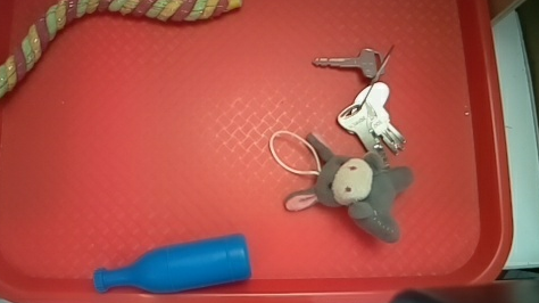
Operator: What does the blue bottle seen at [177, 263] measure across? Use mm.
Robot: 32 mm
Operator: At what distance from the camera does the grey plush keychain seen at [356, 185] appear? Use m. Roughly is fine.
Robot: 0.26 m
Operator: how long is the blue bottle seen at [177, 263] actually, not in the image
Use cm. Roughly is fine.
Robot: 11 cm
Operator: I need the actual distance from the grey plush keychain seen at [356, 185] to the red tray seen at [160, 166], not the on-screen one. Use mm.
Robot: 142 mm
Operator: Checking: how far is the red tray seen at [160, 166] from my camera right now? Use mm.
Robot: 281 mm
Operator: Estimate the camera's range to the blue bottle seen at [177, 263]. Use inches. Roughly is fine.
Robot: 10 in
